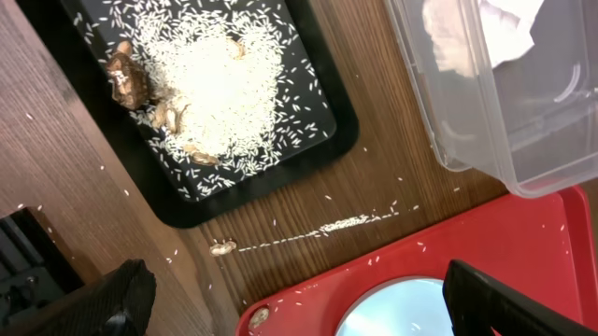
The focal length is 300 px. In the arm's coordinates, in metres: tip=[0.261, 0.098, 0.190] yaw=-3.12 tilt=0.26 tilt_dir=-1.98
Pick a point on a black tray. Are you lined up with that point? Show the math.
Black tray: at (179, 213)
Spot straight below the gripper: (274, 159)
Error right in the image ~ -0.088 m
Error up in the image ~ -0.047 m
Image right, in the arm's axes = (cos(yaw), sin(yaw)) = (cos(-3.12), sin(-3.12)) = (-1.000, -0.022)
Image up, in the arm's axes = (-sin(yaw), cos(yaw)) = (0.022, -1.000)
Move = error right * image right + error up * image up = -0.088 * (-1.000, -0.022) + (-0.047) * (0.022, -1.000) = (0.087, 0.049) m
Goal = tip + move = (0.261, 0.098) + (0.087, 0.049) = (0.348, 0.147) m
Distance to move = sqrt(0.087**2 + 0.049**2) = 0.100 m
Lined up (within 0.02 m)? 0.100 >= 0.02, so no
